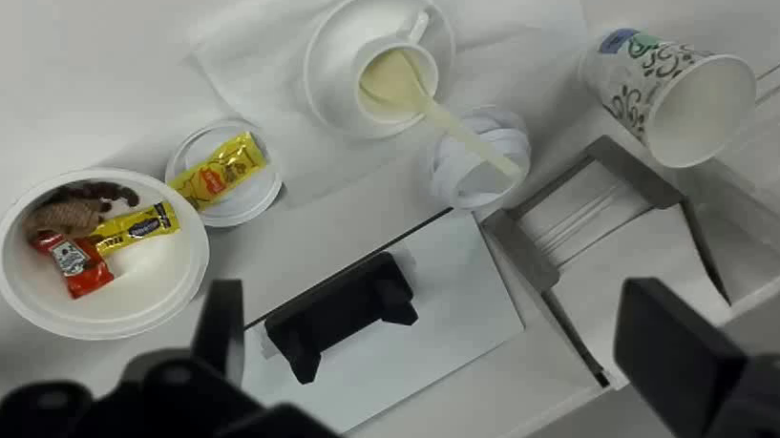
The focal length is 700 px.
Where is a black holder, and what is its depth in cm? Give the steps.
Location: (345, 312)
Edge pixels: (281, 352), (406, 280)
Size in pixels = sqrt((406 - 281)**2 + (352 - 280)**2) = 144 px
Physical size ~ 13.0 cm
Depth = focal length * physical size / size in pixels = 700 * 13.0 / 144 = 63.2 cm
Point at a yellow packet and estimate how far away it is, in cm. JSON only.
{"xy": [136, 229], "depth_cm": 53.9}
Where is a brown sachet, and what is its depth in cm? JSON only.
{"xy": [65, 219], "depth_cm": 52.0}
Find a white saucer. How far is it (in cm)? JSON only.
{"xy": [326, 64], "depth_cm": 51.9}
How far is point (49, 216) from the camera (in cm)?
51.8
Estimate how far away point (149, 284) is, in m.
0.565
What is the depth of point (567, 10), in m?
0.552
